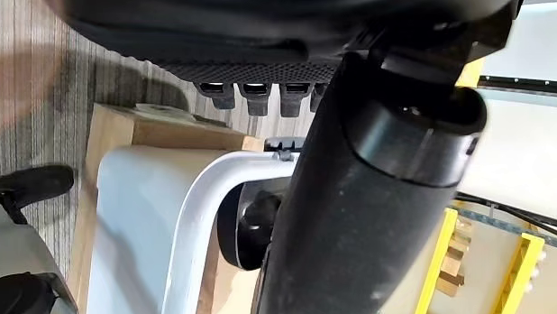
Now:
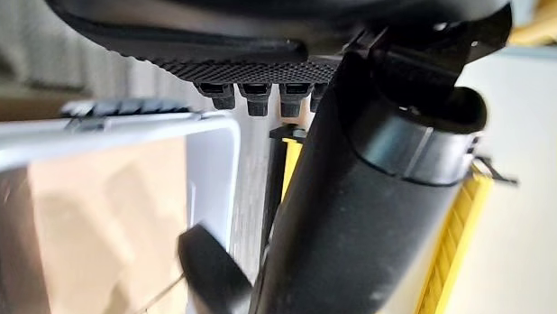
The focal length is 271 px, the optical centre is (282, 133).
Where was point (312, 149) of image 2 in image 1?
on the gripper
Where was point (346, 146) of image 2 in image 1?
on the gripper
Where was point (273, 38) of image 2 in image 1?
on the gripper
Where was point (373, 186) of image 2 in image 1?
on the gripper
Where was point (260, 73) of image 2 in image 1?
on the gripper
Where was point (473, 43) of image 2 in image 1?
on the gripper
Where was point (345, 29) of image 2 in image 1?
on the gripper
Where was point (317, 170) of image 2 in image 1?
on the gripper
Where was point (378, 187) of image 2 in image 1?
on the gripper
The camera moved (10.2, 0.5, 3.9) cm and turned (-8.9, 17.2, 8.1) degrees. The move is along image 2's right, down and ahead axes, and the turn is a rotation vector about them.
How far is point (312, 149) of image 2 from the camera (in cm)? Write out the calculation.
Same point in image 1: it moves with the camera, so can't triangulate
Estimated depth: about 7.2 cm
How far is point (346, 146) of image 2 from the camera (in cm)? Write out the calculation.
Same point in image 1: it moves with the camera, so can't triangulate
Estimated depth: about 6.1 cm
